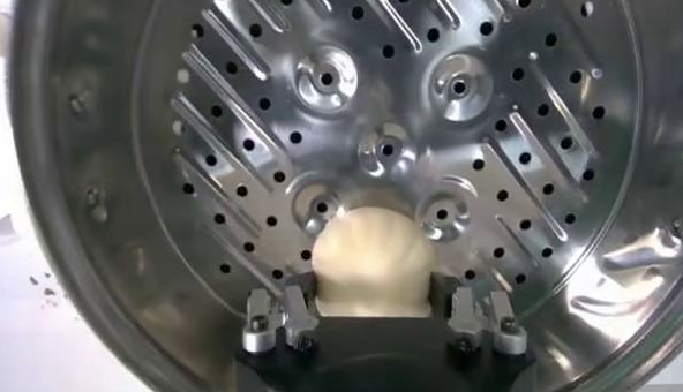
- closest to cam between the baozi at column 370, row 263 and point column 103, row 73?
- point column 103, row 73
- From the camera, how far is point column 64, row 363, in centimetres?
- 43.3 centimetres
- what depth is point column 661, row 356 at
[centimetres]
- 16.9 centimetres
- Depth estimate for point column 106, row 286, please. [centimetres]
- 17.7 centimetres
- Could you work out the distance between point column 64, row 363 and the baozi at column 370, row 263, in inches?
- 16.4 inches
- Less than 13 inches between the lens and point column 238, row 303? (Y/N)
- Y
